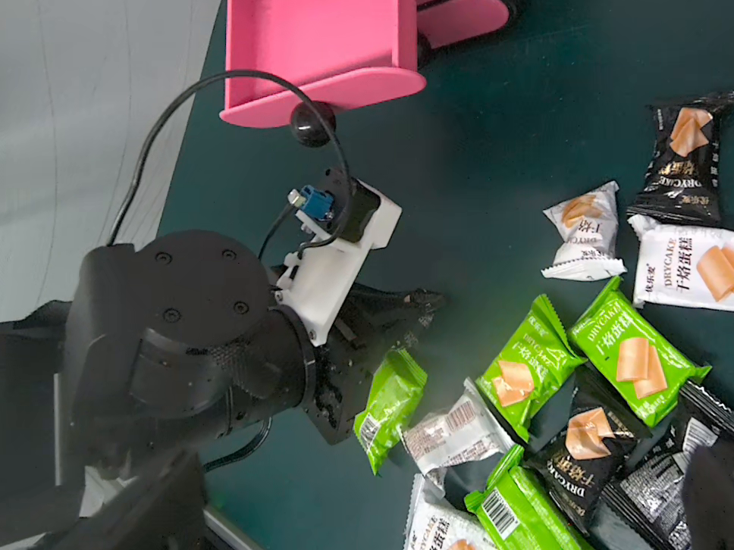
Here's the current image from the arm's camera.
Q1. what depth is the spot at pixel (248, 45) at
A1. 0.410 metres

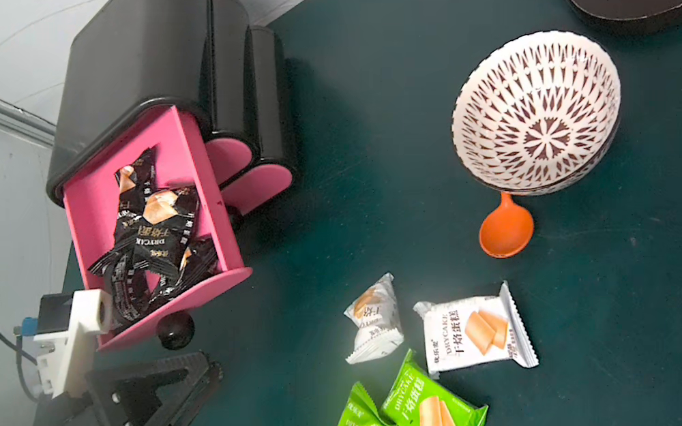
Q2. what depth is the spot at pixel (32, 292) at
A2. 0.756 metres

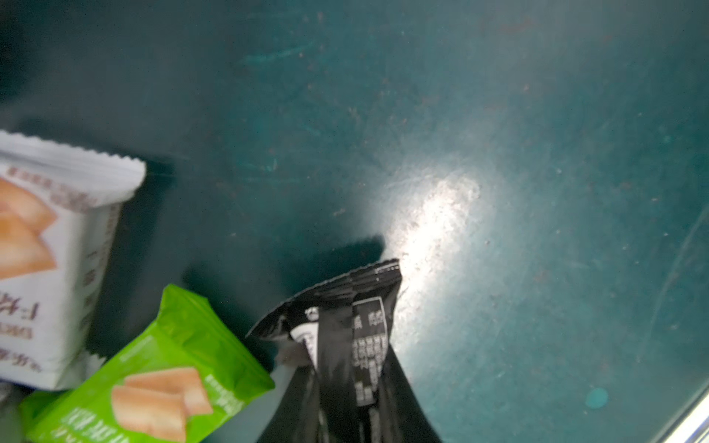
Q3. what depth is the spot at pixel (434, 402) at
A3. 0.112 metres

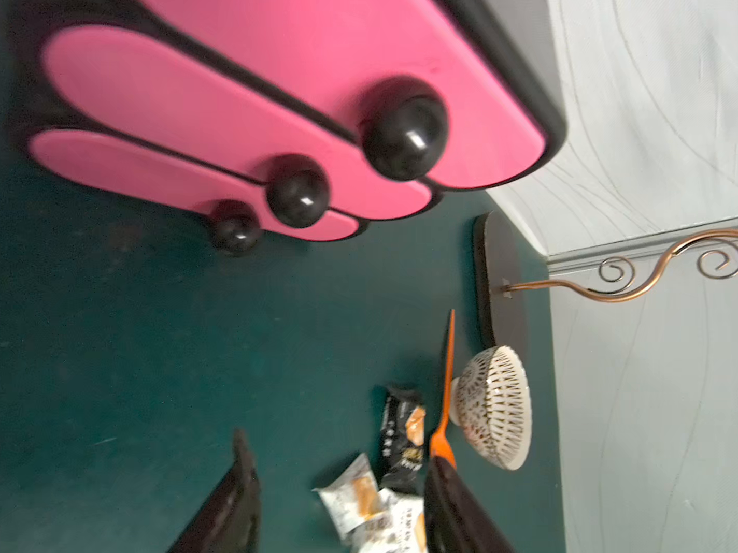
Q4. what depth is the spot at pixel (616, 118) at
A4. 0.478 metres

